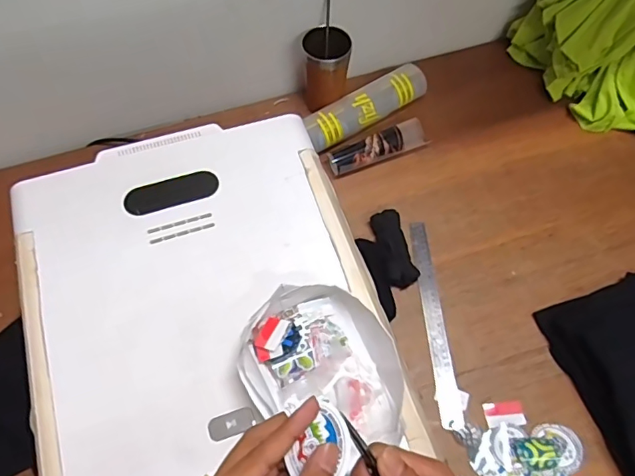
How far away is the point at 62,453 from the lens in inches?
20.32

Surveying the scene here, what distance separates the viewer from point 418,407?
1.813 ft

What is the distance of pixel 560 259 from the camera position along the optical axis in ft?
2.671

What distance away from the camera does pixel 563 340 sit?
72.0 cm

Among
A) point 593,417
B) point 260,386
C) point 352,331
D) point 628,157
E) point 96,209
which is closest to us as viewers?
point 260,386

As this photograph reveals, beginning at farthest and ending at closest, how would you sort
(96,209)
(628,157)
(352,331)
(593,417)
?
(628,157), (593,417), (96,209), (352,331)

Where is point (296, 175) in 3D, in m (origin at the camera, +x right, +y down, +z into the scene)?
(-0.028, -0.084, 0.669)

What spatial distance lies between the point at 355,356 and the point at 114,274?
30.8cm

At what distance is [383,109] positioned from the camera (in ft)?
2.943

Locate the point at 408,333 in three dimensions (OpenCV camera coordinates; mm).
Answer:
(138, 145, 756)

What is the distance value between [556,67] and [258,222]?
0.674 metres

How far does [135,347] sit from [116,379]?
4.0 cm

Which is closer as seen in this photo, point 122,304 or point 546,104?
point 122,304

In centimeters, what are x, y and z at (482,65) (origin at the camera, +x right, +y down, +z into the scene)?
(33.9, -35.5, 102.7)

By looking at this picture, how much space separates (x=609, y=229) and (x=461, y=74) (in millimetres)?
419

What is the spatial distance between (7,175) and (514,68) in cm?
99.5

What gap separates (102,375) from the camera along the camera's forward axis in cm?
55.1

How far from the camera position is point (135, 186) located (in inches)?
25.86

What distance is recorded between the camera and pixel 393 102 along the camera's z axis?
2.955 ft

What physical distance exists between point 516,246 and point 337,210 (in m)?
0.351

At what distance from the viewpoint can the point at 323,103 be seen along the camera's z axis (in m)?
0.920

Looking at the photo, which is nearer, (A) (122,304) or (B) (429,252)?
(A) (122,304)

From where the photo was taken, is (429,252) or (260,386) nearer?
(260,386)
